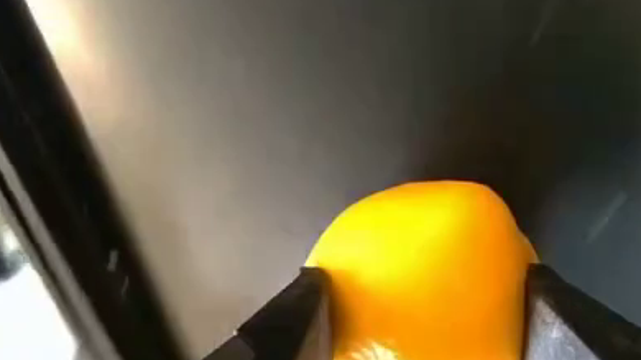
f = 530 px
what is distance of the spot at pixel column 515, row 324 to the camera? 0.093 metres
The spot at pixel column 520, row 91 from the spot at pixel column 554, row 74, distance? 0.008 metres
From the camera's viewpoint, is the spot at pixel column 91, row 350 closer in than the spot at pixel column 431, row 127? No
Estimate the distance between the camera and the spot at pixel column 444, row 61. 0.119 metres
